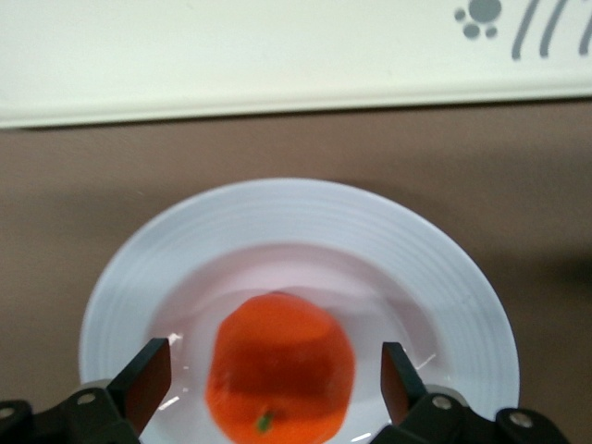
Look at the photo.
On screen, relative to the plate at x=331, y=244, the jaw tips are lower.
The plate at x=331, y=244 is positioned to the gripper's right.
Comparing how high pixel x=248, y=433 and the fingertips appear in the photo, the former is lower.
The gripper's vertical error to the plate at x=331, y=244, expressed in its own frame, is 5 cm up.
